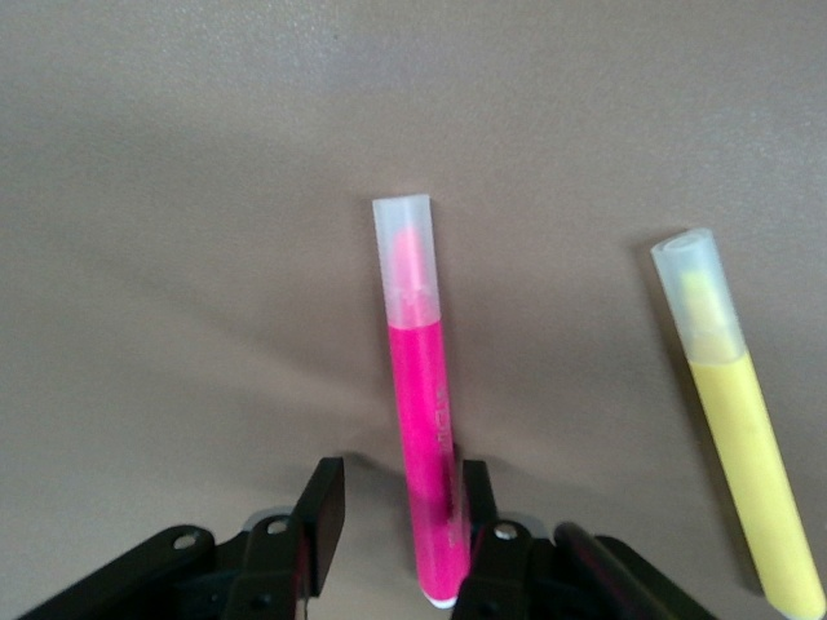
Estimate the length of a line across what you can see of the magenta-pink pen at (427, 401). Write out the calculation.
True span ≈ 1.4 cm
Edges: (397, 405), (447, 399)
Span in pixels = √((447 - 397)² + (405 - 399)²) = 50 px
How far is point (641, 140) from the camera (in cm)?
12.9
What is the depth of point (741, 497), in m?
0.144
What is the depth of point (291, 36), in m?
0.125
